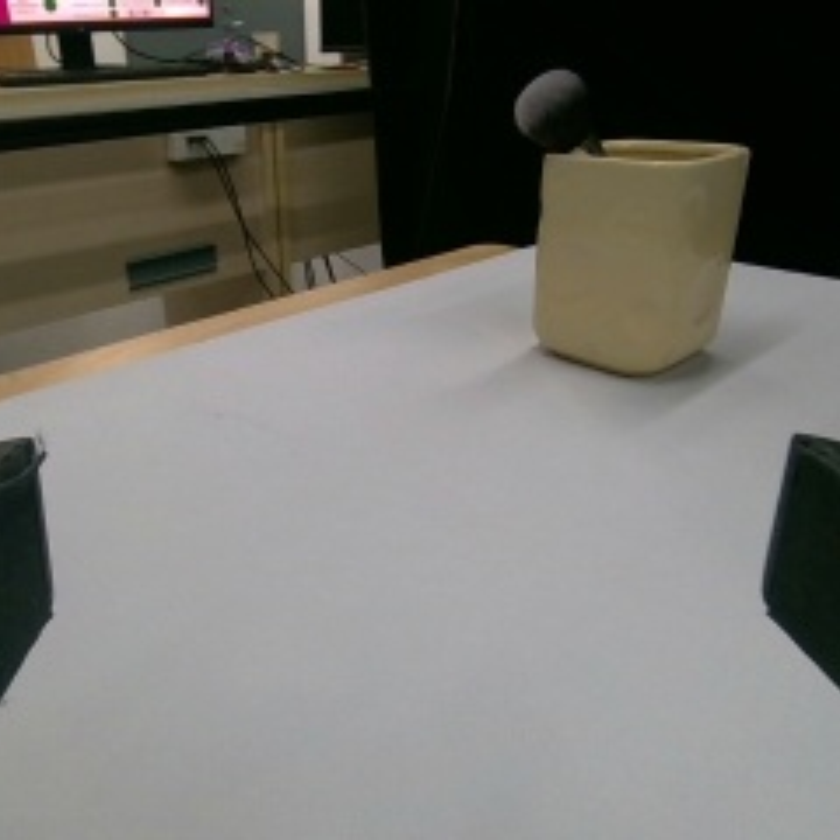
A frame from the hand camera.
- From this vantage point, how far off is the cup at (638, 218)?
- 36.1 cm.
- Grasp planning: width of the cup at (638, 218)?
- 9.7 cm.
